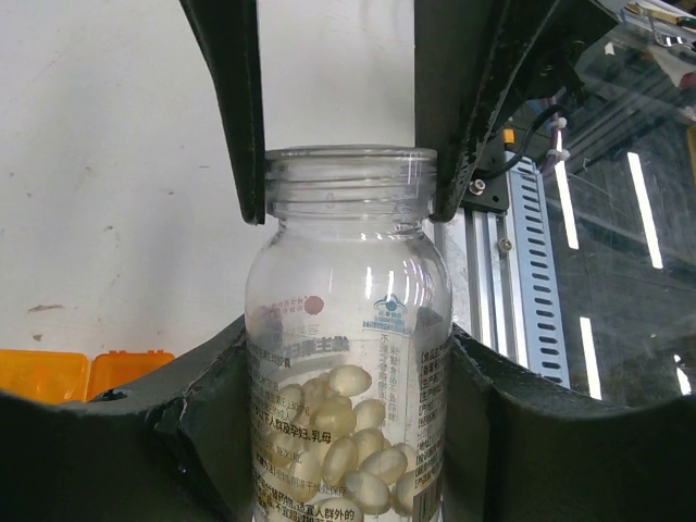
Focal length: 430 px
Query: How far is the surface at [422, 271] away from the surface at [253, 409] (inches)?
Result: It comes to 2.1 in.
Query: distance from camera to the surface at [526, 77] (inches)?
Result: The surface at [526, 77] sits about 11.4 in away.
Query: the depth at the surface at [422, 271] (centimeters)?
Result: About 9.4 cm from the camera.
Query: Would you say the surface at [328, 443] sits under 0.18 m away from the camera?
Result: Yes
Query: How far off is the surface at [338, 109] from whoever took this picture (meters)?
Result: 0.349 m from the camera.
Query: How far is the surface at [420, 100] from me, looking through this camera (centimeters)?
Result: Maybe 10.7 cm.
